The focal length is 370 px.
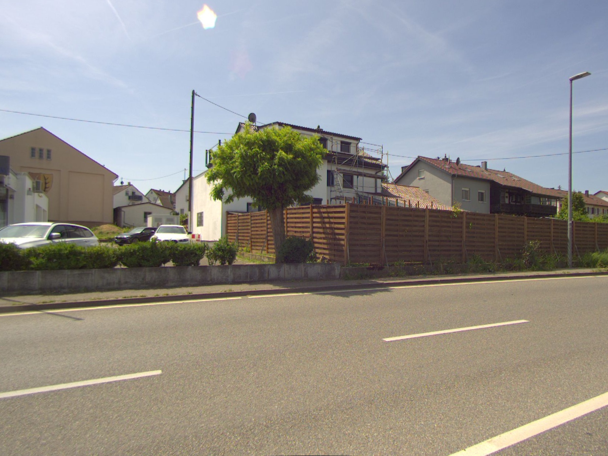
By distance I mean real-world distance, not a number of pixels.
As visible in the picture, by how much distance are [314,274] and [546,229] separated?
38.6ft

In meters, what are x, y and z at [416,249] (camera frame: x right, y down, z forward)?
(3.80, 0.71, 12.48)

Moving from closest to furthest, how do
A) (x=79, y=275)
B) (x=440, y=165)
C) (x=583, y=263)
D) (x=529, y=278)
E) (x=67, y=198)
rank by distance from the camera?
(x=79, y=275) → (x=529, y=278) → (x=583, y=263) → (x=440, y=165) → (x=67, y=198)

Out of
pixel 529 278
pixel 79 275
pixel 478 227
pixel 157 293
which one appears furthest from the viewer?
pixel 478 227

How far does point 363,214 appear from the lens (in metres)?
11.5

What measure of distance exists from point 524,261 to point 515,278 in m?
3.82

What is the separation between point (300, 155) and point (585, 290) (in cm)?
816

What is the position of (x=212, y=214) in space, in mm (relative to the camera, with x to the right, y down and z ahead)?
(-5311, -768, 22083)

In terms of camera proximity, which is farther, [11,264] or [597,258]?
[597,258]

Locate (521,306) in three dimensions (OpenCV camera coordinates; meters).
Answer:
(4.39, 1.51, 7.39)

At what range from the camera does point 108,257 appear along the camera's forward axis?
8686 mm

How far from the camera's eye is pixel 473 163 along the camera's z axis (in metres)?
49.5

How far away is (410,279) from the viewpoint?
1053 cm

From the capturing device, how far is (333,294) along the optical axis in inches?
336

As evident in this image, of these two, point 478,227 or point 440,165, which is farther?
point 440,165

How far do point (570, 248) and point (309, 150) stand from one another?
14.0 metres

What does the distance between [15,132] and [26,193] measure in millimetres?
33392

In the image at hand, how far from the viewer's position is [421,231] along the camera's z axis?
12.6m

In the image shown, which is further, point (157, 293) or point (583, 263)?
point (583, 263)

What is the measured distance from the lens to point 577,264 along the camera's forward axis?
15.9m

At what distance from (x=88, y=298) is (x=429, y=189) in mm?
39078

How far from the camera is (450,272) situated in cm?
1192

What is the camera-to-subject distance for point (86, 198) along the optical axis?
159 feet
